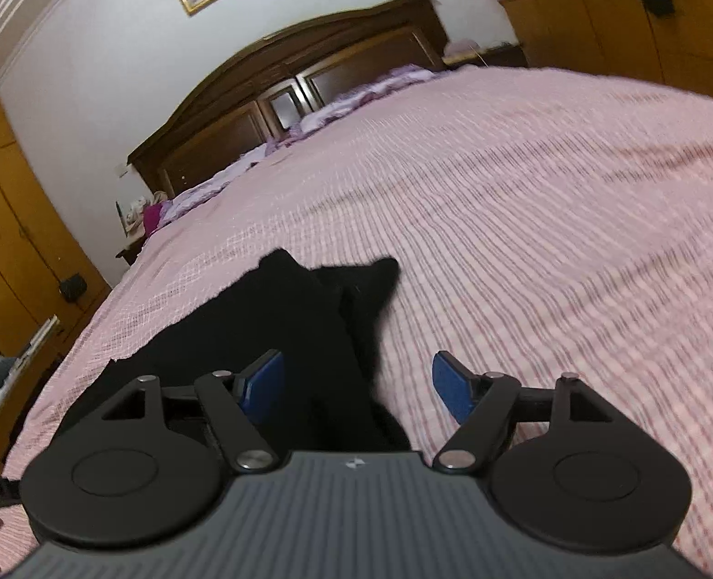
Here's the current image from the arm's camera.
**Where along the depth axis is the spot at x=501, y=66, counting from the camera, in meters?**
~1.421 meters

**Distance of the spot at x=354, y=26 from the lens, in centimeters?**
~160.0 centimeters

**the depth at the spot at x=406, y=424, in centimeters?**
~14.3 centimeters

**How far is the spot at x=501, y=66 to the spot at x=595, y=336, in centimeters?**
~188.1 centimeters

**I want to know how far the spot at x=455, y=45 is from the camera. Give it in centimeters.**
~149.1 centimeters

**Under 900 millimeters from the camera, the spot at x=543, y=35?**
no

